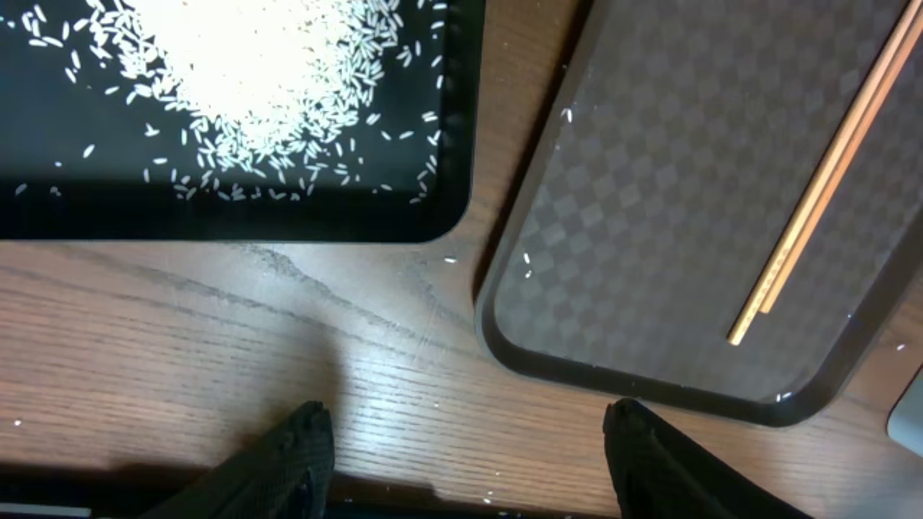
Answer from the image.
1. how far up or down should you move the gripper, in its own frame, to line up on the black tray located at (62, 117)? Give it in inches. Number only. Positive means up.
+1.5
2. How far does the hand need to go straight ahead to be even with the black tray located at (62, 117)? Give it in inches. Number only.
5.5
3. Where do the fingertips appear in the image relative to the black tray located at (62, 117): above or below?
below
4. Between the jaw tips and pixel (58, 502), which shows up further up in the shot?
the jaw tips
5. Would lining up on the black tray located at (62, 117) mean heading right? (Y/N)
N
